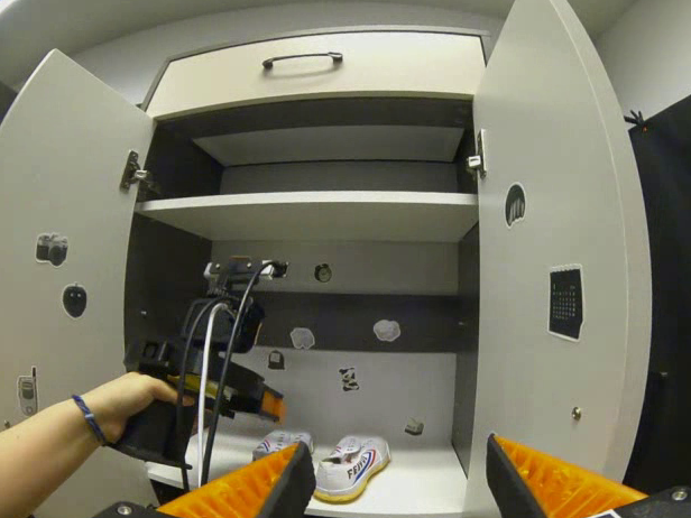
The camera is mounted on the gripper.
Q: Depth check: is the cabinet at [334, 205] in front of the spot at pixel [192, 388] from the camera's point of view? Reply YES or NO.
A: NO
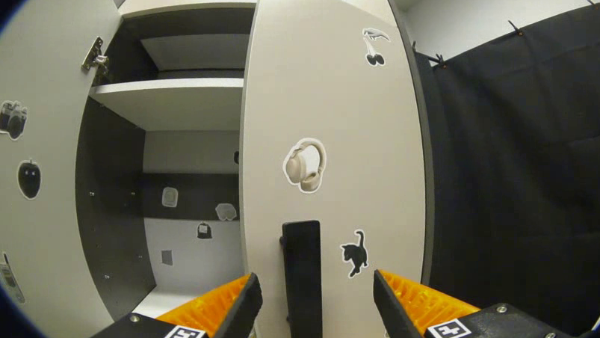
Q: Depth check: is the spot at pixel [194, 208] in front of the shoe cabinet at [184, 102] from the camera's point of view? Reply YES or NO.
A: NO
